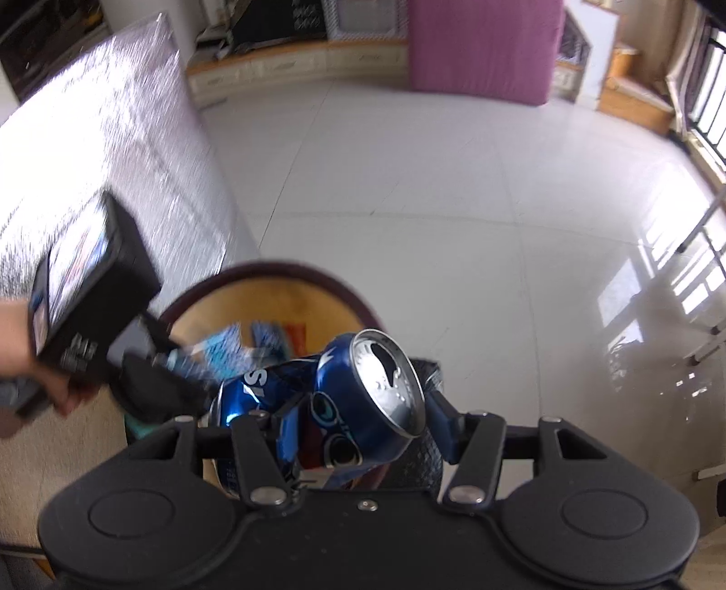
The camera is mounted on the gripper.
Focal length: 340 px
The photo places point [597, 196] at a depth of 106.1cm.
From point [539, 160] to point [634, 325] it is 76.5cm.
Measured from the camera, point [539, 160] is 116.7cm away.
